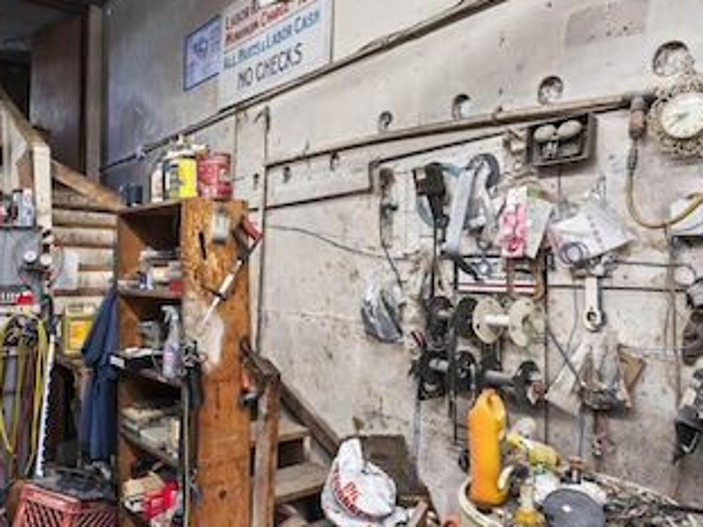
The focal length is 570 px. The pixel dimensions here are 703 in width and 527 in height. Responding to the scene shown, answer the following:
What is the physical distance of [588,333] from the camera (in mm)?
2195

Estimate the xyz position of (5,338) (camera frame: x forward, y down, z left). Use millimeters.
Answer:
(3377, 473, 2212)

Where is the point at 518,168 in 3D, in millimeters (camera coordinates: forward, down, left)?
(2370, -382, -643)

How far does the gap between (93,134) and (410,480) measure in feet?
18.2

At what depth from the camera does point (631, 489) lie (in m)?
1.83

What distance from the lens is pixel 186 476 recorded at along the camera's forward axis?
84.7 inches

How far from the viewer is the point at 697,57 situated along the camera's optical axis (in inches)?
77.8

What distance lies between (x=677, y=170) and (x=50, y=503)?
2993 mm

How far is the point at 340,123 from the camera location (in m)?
3.18

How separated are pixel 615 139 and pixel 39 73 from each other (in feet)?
23.6

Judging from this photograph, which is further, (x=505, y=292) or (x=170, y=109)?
(x=170, y=109)

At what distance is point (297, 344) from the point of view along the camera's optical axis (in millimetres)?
3409

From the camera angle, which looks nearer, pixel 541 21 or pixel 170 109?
pixel 541 21

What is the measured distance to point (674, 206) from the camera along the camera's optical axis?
2001 millimetres

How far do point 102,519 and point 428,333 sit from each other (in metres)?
1.87

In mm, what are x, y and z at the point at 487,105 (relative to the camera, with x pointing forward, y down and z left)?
(2517, -680, -555)

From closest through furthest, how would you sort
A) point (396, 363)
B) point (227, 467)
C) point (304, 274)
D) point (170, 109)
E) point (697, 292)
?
point (697, 292), point (227, 467), point (396, 363), point (304, 274), point (170, 109)

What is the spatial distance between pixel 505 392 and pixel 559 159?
0.93 metres

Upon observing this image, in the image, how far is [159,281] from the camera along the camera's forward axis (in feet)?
8.15

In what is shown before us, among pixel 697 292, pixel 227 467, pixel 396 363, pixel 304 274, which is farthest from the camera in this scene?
pixel 304 274

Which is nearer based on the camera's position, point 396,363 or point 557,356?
point 557,356

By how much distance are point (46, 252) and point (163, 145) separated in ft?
5.15

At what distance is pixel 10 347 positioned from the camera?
341 cm
